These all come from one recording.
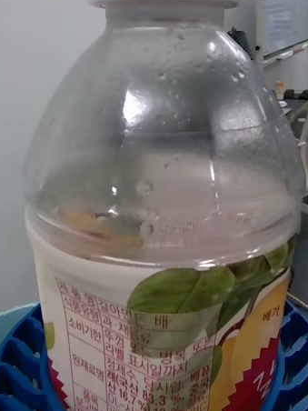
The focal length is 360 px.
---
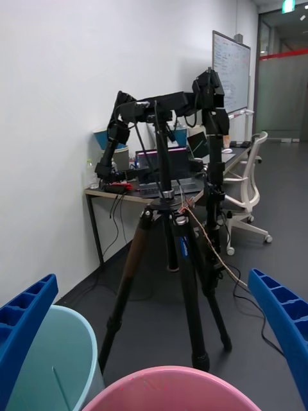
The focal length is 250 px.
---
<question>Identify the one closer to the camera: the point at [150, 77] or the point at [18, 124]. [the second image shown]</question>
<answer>point at [18, 124]</answer>
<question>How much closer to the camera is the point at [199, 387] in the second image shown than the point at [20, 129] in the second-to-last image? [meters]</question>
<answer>1.34</answer>
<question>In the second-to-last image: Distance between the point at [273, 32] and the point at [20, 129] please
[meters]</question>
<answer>2.49</answer>
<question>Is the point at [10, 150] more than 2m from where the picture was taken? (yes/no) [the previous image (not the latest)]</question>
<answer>no</answer>
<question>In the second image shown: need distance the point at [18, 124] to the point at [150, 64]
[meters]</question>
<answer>1.42</answer>
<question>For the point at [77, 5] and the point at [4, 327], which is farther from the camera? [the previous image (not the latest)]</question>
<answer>point at [77, 5]</answer>
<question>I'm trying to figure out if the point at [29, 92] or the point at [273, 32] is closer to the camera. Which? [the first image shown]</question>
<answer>point at [29, 92]</answer>
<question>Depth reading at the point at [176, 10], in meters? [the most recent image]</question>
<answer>2.47</answer>
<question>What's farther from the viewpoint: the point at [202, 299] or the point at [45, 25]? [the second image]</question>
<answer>point at [202, 299]</answer>
